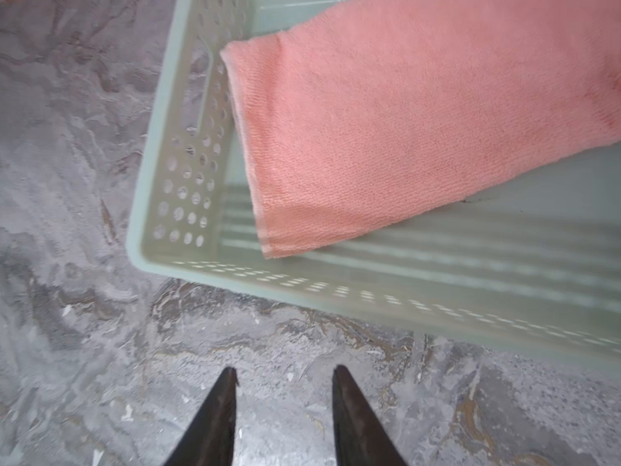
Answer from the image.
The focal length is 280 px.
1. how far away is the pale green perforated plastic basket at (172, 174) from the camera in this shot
Depth: 7.2 inches.
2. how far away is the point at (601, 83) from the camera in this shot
Depth: 7.3 inches.
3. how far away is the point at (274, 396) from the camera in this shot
Depth: 8.5 inches.
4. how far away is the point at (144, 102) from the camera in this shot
Depth: 11.0 inches.
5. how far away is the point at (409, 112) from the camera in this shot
Depth: 8.2 inches.
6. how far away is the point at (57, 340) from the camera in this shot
Depth: 10.2 inches.
